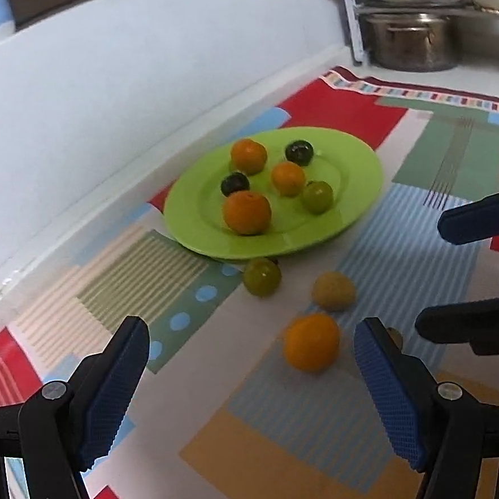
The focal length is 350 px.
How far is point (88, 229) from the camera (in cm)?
33.1
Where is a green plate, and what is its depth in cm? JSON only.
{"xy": [345, 160], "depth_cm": 34.7}
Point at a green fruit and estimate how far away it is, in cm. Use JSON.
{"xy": [260, 275], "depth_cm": 24.4}
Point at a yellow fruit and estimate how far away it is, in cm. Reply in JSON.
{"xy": [313, 336], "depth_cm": 18.8}
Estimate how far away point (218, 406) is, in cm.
19.5
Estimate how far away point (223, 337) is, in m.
0.23
